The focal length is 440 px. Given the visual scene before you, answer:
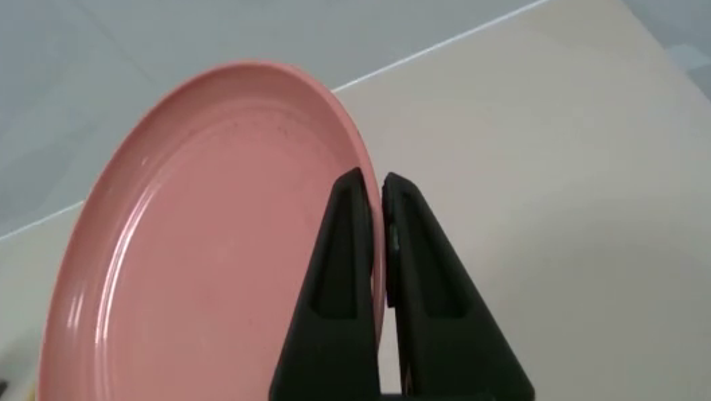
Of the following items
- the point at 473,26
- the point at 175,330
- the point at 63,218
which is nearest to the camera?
the point at 175,330

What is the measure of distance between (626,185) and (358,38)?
39.4 cm

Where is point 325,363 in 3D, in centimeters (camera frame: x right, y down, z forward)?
(-0.5, 2.6, 6.9)

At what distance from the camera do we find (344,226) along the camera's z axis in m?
0.099

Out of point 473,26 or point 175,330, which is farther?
point 473,26

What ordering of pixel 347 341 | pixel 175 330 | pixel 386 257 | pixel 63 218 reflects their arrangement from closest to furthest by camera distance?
pixel 347 341 → pixel 386 257 → pixel 175 330 → pixel 63 218

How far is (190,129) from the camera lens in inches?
6.78

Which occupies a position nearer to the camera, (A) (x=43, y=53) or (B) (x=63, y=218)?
(A) (x=43, y=53)

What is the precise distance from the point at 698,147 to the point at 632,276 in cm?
11.4

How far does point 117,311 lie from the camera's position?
0.171 metres

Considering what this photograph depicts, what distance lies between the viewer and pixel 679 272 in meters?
0.261

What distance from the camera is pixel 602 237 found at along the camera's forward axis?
29.9cm

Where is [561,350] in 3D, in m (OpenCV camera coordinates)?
(0.123, 0.090, 0.265)

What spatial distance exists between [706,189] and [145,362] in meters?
0.336

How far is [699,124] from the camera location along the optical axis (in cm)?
32.0

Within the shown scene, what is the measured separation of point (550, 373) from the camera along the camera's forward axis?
259 millimetres

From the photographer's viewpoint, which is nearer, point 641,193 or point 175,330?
point 175,330

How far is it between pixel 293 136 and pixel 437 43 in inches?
19.49

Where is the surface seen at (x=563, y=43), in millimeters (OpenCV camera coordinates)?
(215, -163, 457)

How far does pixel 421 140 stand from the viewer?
46.8 cm

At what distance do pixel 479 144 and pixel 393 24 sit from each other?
0.243 meters

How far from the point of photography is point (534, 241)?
1.061 feet

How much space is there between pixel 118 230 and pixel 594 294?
0.271 m
